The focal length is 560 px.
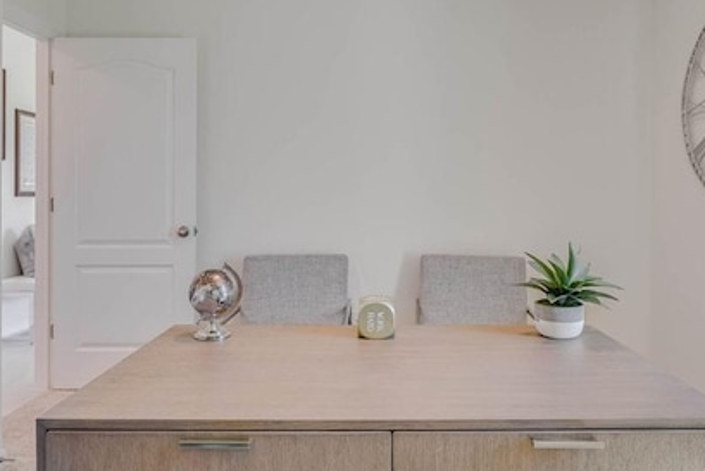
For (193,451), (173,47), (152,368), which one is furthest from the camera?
(173,47)

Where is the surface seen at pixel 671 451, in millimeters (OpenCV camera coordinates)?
(624, 419, 1090)

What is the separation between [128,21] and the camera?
3.33m

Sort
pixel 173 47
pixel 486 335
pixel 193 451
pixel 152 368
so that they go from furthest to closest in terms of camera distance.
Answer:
1. pixel 173 47
2. pixel 486 335
3. pixel 152 368
4. pixel 193 451

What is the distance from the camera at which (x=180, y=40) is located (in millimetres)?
3209

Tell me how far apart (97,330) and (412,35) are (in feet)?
8.39

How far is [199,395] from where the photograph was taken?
1.23m

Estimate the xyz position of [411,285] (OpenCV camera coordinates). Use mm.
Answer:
(358, 298, 3387)

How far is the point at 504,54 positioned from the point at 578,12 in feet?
1.66

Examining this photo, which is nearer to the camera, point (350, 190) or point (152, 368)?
point (152, 368)

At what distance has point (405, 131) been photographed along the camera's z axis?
330 cm

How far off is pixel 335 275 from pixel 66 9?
2265mm

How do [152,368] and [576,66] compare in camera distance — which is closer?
[152,368]

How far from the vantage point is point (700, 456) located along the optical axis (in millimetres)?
1087

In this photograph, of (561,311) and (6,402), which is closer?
(561,311)

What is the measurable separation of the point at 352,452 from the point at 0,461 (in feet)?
7.11

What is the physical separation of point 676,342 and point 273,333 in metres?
2.42

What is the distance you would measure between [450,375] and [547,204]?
221 cm

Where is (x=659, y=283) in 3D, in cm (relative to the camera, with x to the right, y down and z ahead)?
(180, 28, 322)

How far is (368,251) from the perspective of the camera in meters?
3.38

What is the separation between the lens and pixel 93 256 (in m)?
3.36

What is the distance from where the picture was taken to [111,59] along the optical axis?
10.7ft

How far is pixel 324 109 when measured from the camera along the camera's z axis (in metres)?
3.31
